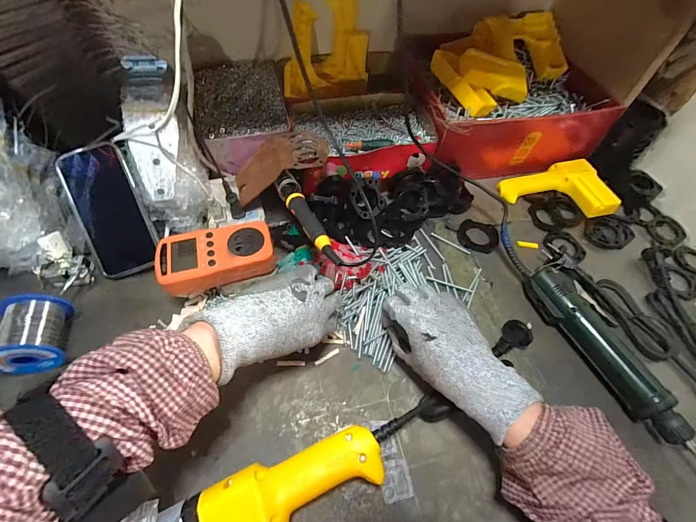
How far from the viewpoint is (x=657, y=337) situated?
0.408 metres

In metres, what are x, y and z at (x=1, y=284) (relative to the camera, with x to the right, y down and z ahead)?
(-0.430, 0.030, 0.418)

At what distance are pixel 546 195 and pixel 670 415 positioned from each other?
1.101 ft

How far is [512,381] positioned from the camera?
0.294 metres

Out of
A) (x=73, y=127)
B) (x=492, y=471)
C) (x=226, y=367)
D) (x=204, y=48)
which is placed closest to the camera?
(x=226, y=367)

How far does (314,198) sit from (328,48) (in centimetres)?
30.5

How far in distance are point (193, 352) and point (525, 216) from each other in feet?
1.647

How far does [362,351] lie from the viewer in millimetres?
393

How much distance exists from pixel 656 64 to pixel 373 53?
42.7 cm

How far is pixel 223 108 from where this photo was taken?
0.528m

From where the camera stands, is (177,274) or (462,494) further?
(177,274)

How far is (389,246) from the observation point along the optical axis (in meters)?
0.461

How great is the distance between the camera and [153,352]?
0.723 ft

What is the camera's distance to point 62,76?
467mm

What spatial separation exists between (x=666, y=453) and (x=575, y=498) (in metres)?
0.183

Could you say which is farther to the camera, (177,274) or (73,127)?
(73,127)

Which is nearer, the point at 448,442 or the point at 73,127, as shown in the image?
the point at 448,442

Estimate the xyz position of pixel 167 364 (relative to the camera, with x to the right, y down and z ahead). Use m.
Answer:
(-0.119, 0.068, 0.222)

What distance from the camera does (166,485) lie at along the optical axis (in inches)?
12.36

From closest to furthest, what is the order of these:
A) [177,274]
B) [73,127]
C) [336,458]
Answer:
[336,458] < [177,274] < [73,127]

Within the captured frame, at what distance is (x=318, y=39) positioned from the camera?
0.578 m

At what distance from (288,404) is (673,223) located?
0.624 metres

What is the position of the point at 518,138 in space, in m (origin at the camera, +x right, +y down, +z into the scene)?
(0.258, -0.187, 0.512)
